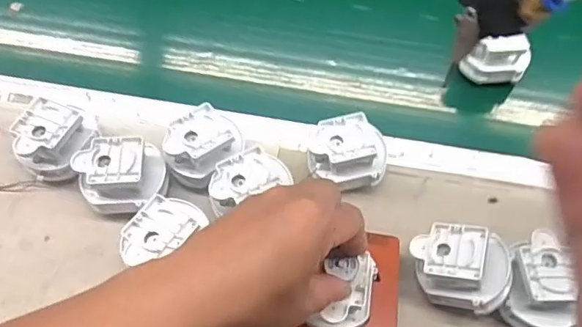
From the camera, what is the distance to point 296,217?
0.919 ft

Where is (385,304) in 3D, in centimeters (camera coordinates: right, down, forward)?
(7.2, 10.7, 39.4)

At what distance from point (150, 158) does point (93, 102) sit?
0.112 metres

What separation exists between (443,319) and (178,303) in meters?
0.244

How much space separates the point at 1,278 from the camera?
0.425 metres

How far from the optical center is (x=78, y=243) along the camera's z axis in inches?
17.33

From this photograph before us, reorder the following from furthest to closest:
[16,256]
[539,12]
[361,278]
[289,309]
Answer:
[16,256] > [361,278] > [289,309] > [539,12]

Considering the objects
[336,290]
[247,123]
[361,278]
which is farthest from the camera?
[247,123]

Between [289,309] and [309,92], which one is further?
[309,92]

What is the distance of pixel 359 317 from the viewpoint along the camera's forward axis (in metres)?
0.383

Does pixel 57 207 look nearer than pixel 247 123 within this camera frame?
Yes

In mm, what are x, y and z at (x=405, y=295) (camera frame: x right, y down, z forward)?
(93, 108, 424)

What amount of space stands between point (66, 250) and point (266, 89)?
24.7 centimetres

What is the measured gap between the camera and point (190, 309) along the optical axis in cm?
25.5

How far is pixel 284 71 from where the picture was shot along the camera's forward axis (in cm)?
55.7

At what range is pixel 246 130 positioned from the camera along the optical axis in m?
0.502

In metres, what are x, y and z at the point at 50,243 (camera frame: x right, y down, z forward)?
(-0.203, 0.067, 0.439)

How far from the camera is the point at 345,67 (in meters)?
0.560

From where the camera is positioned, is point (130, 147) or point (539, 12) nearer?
point (539, 12)

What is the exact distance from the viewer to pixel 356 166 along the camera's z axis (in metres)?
0.455

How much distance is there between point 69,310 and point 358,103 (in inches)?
14.15

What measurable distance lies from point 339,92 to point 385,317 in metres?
0.245

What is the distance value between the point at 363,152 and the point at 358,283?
0.118 metres
